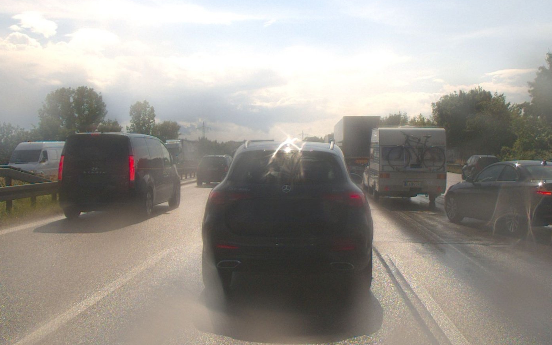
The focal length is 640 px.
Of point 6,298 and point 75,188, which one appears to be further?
point 75,188

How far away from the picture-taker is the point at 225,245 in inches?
249

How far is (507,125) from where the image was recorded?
63.8 meters

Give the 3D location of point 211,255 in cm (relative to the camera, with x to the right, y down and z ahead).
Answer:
(-63, 77, 625)

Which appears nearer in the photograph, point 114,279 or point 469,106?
point 114,279

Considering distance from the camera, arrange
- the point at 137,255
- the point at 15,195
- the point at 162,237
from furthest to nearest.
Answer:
the point at 15,195 → the point at 162,237 → the point at 137,255

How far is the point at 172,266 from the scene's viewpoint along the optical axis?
871 centimetres

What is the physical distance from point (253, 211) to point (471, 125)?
62.3 meters

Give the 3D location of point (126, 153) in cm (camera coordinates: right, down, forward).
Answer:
(-332, -41, 1419)

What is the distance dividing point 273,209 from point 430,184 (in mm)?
14367

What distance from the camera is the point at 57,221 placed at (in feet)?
48.3

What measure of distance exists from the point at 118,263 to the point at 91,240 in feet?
7.62

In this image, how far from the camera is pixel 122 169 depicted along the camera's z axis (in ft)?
45.9

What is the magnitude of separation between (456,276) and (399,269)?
829mm

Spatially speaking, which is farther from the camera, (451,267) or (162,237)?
(162,237)

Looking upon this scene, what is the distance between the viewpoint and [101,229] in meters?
13.0

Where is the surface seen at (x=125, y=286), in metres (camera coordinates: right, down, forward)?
(-1.71, 1.24, 7.33)

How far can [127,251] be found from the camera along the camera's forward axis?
10.1m

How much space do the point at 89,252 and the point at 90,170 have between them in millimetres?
4353

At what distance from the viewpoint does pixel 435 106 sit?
7755cm

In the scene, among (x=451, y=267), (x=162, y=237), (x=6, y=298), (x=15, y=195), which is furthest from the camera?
(x=15, y=195)

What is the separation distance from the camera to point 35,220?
14920 millimetres

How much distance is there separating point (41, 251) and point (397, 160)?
12.3 metres
